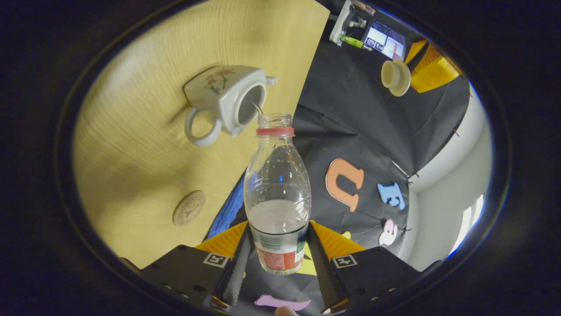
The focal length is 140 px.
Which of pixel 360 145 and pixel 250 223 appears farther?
pixel 360 145

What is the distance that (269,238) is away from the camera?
0.110 m

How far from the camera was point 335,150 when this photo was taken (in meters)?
0.699

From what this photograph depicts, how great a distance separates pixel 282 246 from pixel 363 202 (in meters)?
0.700

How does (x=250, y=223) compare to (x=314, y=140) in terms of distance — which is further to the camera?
(x=314, y=140)

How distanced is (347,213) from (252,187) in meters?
0.675

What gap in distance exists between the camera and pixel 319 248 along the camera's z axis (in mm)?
91

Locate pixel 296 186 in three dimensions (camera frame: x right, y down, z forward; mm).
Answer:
(13, 12, 105)

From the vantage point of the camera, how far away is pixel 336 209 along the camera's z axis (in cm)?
64.4

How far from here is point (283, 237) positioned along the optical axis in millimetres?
108

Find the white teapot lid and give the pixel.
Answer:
(395, 77)

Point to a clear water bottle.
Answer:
(277,193)

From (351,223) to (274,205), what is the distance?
684mm

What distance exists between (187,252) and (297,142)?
0.722 metres

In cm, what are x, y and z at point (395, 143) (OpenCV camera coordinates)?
(77.9, -21.5, 71.7)

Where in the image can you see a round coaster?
(189,208)

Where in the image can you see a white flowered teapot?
[223,98]

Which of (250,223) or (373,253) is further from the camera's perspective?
(250,223)

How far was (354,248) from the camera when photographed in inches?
3.19

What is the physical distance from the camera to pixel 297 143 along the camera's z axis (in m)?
0.729

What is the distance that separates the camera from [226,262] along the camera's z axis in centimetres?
6.4
